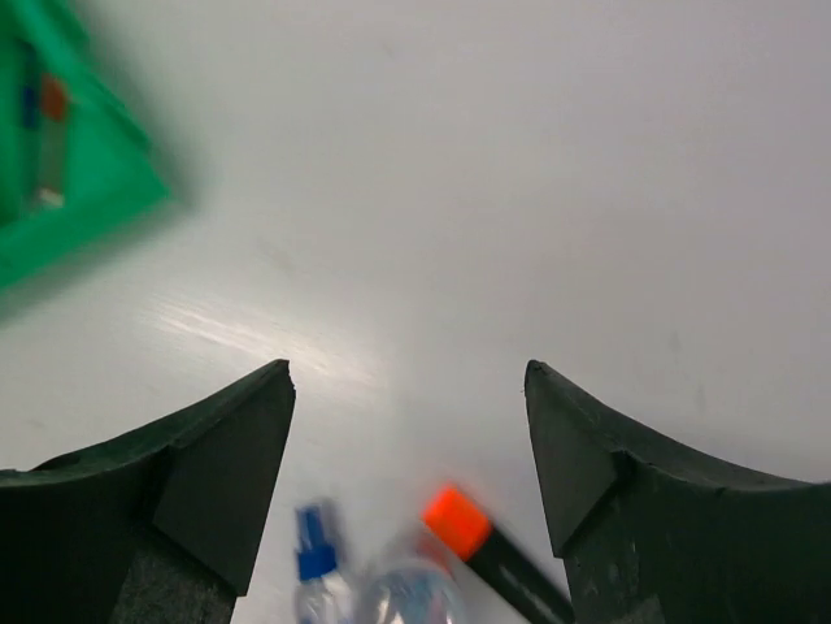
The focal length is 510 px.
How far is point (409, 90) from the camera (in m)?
0.351
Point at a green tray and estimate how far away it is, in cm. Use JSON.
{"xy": [111, 181], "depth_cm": 30.1}
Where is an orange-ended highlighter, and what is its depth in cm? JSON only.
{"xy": [465, 529], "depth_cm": 28.9}
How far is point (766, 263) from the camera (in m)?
0.324
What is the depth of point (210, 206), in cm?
34.0
